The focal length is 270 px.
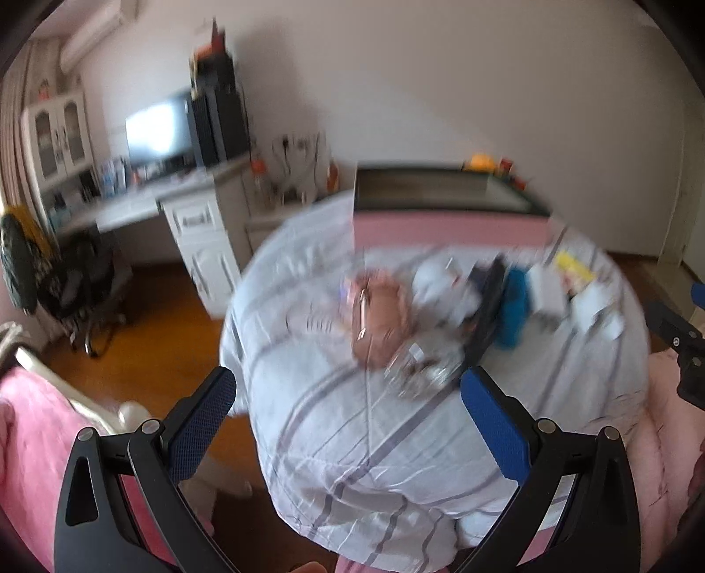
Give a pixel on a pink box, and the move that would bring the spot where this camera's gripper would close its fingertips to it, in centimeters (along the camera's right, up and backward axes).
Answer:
(445, 229), offset (11.9, 10.6, -17.3)

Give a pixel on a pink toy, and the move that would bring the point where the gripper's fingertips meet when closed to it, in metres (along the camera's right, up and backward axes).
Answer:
(379, 318), offset (0.023, 0.016, -0.052)

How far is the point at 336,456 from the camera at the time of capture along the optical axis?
13.9 cm

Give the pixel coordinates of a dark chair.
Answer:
(79, 282)

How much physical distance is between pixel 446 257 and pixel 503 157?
139.1 centimetres

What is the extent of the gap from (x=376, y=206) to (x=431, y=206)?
64 mm

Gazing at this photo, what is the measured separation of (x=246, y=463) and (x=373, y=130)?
1553 mm

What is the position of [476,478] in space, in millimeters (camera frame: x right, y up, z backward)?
(75, -108, -114)

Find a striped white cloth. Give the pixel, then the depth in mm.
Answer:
(387, 445), 139 mm

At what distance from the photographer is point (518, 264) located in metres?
0.277

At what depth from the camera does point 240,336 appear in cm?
22.8

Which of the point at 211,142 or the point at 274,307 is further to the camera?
the point at 211,142

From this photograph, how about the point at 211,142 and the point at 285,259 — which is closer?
the point at 285,259

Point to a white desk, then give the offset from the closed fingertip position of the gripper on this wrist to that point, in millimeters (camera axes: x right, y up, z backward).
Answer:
(184, 207), offset (-659, 371, -806)

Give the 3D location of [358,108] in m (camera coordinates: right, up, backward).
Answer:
(0.061, 0.908, -1.143)

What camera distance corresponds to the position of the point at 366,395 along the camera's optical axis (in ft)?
0.554

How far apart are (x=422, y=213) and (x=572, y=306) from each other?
0.657ft

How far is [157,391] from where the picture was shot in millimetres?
960

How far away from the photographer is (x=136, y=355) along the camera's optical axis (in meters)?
1.128

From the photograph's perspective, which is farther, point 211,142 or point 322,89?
point 322,89

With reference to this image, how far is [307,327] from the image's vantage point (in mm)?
224

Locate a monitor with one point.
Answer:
(158, 132)

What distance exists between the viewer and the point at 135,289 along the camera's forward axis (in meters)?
1.645
